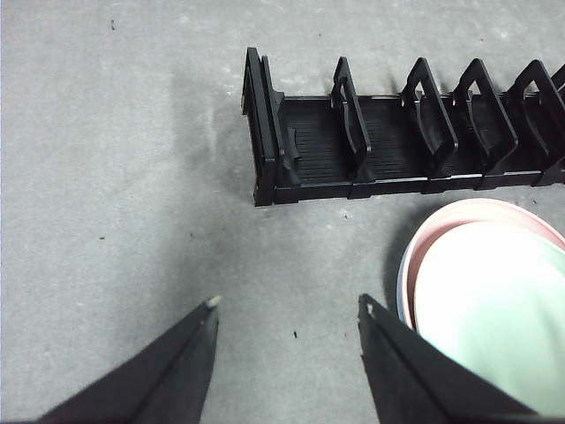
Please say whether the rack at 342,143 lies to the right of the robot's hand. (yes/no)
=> Yes.
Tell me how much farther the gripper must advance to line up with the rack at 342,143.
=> 30.6 cm.
